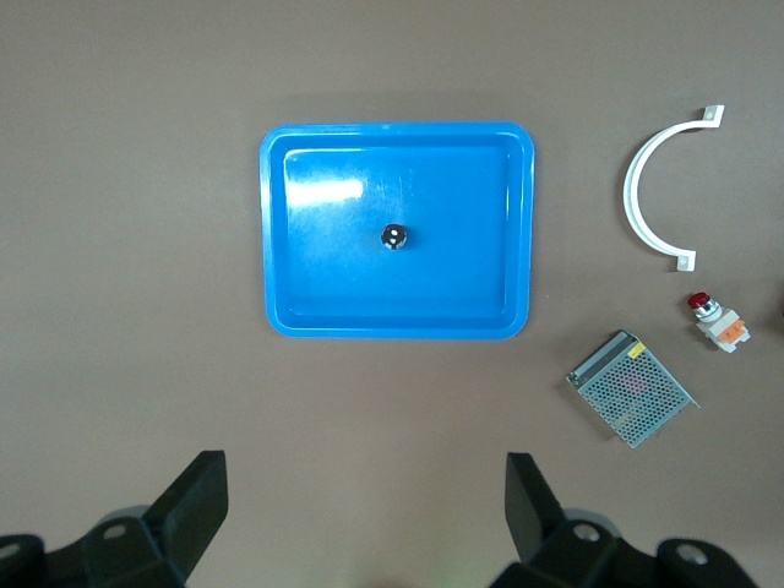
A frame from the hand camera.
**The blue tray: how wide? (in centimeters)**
33.3 cm

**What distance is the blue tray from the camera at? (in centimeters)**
61.8 cm

